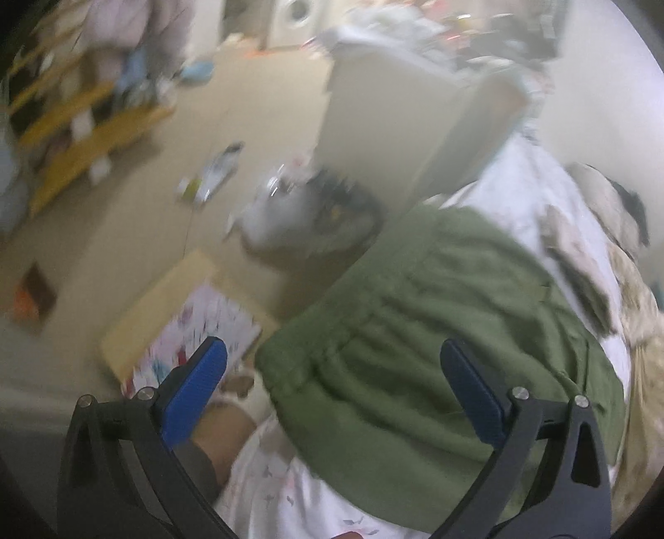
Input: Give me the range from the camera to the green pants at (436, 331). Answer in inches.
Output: 8 in
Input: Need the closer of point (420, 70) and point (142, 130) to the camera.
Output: Point (420, 70)
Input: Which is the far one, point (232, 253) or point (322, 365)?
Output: Point (232, 253)
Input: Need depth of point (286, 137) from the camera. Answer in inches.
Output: 40 in
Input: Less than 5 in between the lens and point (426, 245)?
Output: No
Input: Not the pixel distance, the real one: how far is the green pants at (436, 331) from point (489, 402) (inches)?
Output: 5 in
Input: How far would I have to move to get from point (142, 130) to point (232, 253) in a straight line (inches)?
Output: 26 in
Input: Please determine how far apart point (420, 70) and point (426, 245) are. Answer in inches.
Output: 17 in
